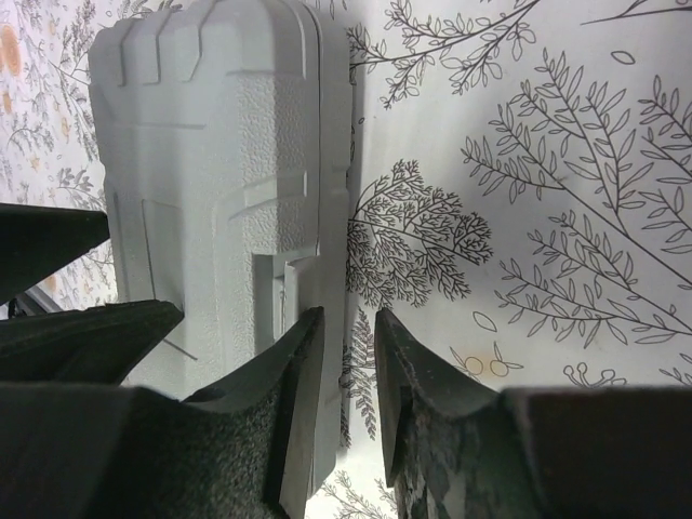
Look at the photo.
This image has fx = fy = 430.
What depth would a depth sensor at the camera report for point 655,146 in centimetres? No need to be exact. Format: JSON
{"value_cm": 10}

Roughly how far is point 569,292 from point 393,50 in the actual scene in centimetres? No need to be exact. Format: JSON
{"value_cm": 10}

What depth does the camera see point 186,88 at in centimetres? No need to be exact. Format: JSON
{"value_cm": 14}

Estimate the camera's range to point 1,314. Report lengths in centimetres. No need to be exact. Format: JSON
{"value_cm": 50}

